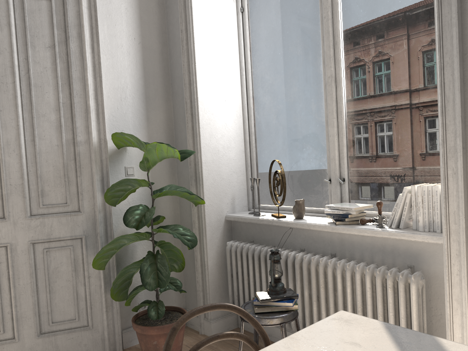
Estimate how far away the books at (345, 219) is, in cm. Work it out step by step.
Endpoints: (326, 217), (365, 217)
Actual span ≈ 24.8 cm
Span in pixels = 365 - 326 = 39 px
Focal length ≈ 410 px
Distance = focal length * actual span / span in pixels = 410 * 24.8 / 39 = 260.7 cm
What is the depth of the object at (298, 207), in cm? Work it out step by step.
Endpoints: (297, 199), (299, 219)
Actual span ≈ 14.0 cm
Span in pixels = sqrt((299 - 297)^2 + (219 - 199)^2) = 20 px
Distance = focal length * actual span / span in pixels = 410 * 14.0 / 20 = 287.0 cm
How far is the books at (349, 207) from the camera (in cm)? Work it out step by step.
Endpoints: (325, 206), (373, 206)
Actual span ≈ 30.4 cm
Span in pixels = 373 - 325 = 48 px
Distance = focal length * actual span / span in pixels = 410 * 30.4 / 48 = 259.7 cm
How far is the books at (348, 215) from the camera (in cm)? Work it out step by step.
Endpoints: (327, 216), (365, 214)
Actual span ≈ 24.9 cm
Span in pixels = sqrt((365 - 327)^2 + (216 - 214)^2) = 38 px
Distance = focal length * actual span / span in pixels = 410 * 24.9 / 38 = 268.7 cm
